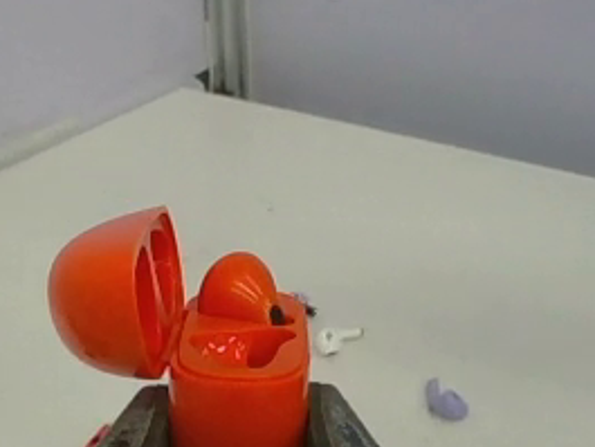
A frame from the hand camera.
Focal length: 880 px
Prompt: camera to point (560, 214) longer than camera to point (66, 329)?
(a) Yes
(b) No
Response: (a)

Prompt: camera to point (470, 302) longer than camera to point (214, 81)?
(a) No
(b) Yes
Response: (a)

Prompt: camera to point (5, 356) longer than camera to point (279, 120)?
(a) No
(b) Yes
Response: (a)

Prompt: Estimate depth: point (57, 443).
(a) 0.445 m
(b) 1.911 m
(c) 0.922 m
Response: (a)

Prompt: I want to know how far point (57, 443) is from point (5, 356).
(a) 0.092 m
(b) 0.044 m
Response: (a)

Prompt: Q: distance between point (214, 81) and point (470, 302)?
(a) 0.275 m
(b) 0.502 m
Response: (b)

